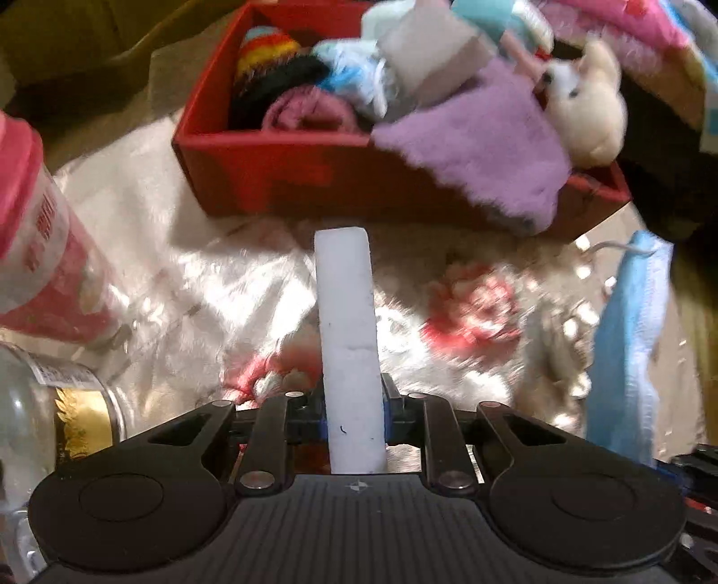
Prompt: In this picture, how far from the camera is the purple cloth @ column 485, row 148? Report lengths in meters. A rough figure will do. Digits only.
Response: 0.14

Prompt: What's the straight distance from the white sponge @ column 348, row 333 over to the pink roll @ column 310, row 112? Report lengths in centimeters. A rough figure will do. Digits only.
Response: 14

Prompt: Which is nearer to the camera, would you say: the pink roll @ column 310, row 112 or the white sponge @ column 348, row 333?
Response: white sponge

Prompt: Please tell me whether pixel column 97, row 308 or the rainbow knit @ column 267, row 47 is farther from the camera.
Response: rainbow knit @ column 267, row 47

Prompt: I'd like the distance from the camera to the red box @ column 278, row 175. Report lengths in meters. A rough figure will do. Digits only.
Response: 0.16

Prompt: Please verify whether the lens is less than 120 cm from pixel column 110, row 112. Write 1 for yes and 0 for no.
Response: 1

